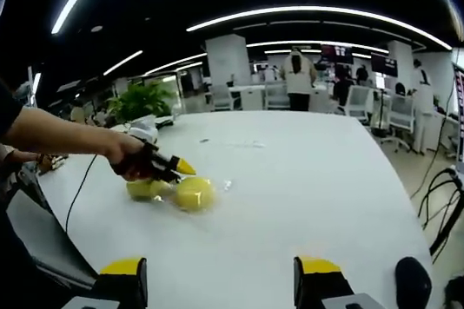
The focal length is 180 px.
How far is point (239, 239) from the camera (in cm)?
28.6
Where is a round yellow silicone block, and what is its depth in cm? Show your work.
Position in the image: (194, 195)
Edges: (175, 194), (214, 194)
Apparent size = 214 - 175 = 39 px
Actual size ≈ 8.1 cm
Depth = focal length · actual size / apparent size = 180 · 8.1 / 39 = 37.4 cm
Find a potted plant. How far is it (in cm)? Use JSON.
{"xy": [142, 100], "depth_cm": 83.6}
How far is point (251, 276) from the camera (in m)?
0.223
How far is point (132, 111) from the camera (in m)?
0.837
